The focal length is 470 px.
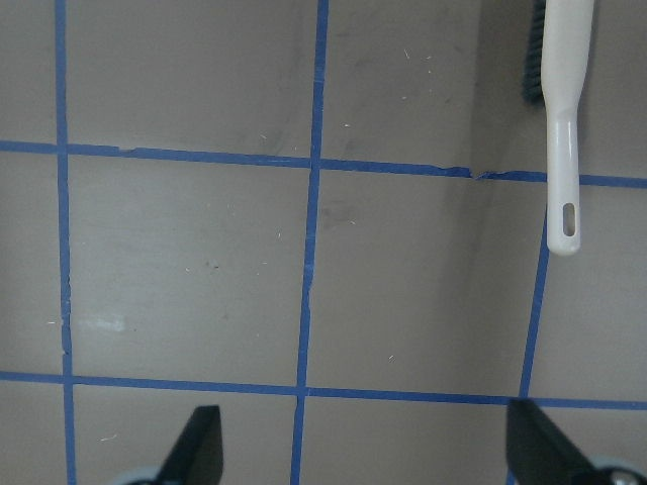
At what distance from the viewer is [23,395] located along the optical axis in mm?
494

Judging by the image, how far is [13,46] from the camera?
0.432 m

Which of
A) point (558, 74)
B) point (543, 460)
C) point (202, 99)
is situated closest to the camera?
point (543, 460)

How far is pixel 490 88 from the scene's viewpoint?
446mm

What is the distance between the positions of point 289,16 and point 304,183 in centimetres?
15.4

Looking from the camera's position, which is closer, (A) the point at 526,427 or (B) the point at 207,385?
(A) the point at 526,427

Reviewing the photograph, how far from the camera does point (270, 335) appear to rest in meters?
0.486

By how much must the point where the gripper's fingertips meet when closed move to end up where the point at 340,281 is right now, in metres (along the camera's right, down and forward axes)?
(0.003, -0.020, 0.317)

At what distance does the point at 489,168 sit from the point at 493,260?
0.304 ft

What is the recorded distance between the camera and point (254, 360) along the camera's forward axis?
0.491m

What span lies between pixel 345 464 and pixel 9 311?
1.269ft

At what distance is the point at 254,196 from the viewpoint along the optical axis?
0.461m

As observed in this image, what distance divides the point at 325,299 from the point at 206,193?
0.159 metres

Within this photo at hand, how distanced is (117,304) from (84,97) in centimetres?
20.4

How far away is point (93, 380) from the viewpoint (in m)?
0.492

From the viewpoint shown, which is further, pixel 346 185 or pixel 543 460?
pixel 346 185

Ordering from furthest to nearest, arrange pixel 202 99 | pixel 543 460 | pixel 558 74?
1. pixel 202 99
2. pixel 558 74
3. pixel 543 460

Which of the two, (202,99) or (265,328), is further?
(265,328)

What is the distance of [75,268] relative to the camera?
0.471m

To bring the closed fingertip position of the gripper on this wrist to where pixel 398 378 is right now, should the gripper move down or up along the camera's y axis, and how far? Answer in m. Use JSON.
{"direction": "down", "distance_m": 0.084}

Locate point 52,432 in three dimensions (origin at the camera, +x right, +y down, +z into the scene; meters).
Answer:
(-0.293, 0.203, 0.502)

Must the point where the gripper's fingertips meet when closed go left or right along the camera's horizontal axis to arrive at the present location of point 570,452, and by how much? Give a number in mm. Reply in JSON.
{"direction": "right", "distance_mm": 47}

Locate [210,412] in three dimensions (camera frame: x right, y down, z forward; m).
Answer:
(-0.034, 0.051, 0.141)

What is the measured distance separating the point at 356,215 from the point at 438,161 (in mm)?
96

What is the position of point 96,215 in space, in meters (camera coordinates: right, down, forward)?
(-0.225, -0.028, 0.462)

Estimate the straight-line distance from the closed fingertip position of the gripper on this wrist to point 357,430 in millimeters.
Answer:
376

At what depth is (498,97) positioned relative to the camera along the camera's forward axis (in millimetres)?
448
